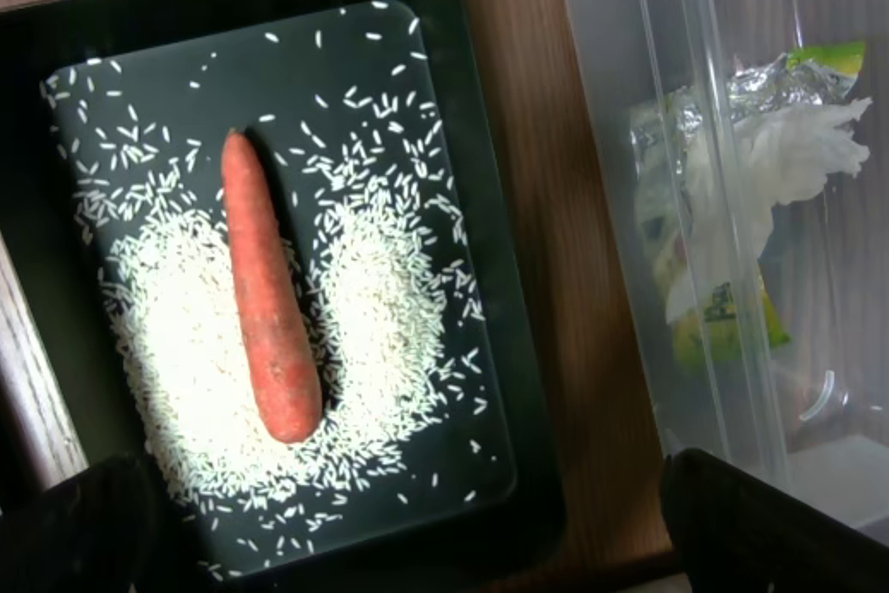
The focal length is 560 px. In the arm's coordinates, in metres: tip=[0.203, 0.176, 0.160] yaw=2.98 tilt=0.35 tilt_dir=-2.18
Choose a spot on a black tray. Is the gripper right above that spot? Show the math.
Black tray: pixel (468, 544)
Spot straight below the gripper: (341, 306)
Offset right in the picture ≈ 0.062 m
Offset up in the picture ≈ -0.119 m
Picture right, in the arm's axes = (cos(yaw), sin(yaw)) = (cos(2.98), sin(2.98)) = (-0.987, 0.161)
Picture up, in the arm's axes = (-sin(yaw), cos(yaw)) = (-0.161, -0.987)
Move = offset right × picture right + offset up × picture up = 0.062 × (-0.987, 0.161) + (-0.119) × (-0.161, -0.987) = (-0.042, 0.127) m
New position = tip + move = (0.203, 0.176) + (-0.042, 0.127) = (0.161, 0.303) m
Distance to move = √((-0.042)² + 0.127²) = 0.134 m
Lined up (within 0.02 m)? 0.134 ≥ 0.02, so no
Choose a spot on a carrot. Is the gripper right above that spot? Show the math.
Carrot: pixel (273, 329)
Spot straight below the gripper: (341, 306)
Offset right in the picture ≈ -0.030 m
Offset up in the picture ≈ -0.006 m
Picture right, in the arm's axes = (cos(yaw), sin(yaw)) = (cos(2.98), sin(2.98)) = (-0.987, 0.161)
Picture up, in the arm's axes = (-sin(yaw), cos(yaw)) = (-0.161, -0.987)
Move = offset right × picture right + offset up × picture up = -0.030 × (-0.987, 0.161) + (-0.006) × (-0.161, -0.987) = (0.031, 0.001) m
New position = tip + move = (0.203, 0.176) + (0.031, 0.001) = (0.234, 0.177) m
Distance to move = √(0.031² + 0.001²) = 0.031 m
Lined up (within 0.02 m)? 0.031 ≥ 0.02, so no
